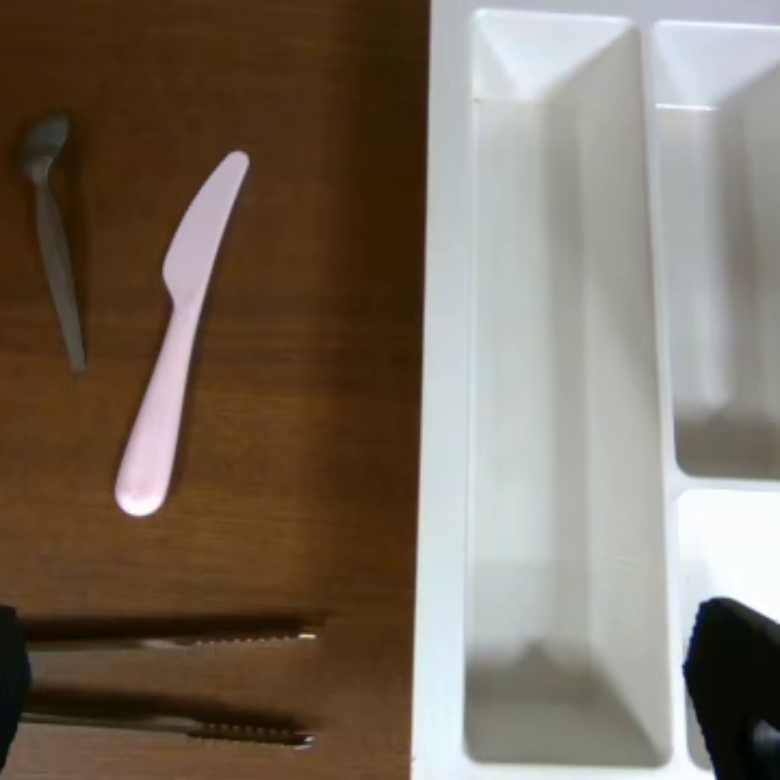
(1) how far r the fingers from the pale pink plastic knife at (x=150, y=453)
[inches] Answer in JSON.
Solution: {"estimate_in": 8.8}
